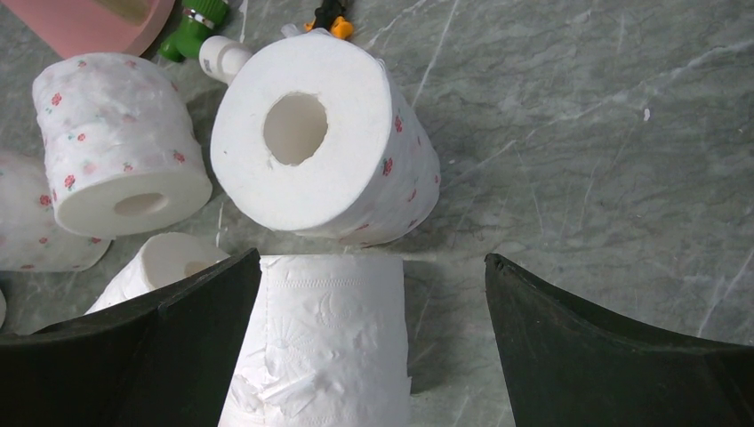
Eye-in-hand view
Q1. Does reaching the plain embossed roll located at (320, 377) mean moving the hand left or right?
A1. left

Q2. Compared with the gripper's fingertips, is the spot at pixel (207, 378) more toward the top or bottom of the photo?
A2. bottom

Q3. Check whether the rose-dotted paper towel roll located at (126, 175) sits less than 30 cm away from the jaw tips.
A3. yes

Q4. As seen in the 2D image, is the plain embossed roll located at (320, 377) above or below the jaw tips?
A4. below

